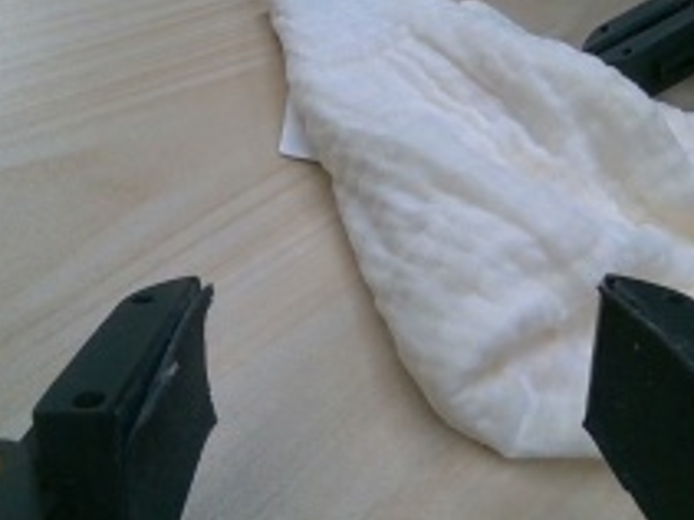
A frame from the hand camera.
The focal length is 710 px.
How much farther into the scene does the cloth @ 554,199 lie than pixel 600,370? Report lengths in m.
About 0.082 m.

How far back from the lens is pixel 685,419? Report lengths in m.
About 0.079 m.

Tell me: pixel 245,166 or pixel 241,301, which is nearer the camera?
Pixel 241,301.

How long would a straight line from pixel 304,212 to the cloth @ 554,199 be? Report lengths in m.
About 0.063 m.

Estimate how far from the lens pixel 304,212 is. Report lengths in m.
About 0.186 m.

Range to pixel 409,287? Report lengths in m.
About 0.166 m.

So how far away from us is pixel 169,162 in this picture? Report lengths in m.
About 0.183 m.

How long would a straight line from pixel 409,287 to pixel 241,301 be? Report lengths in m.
About 0.039 m.

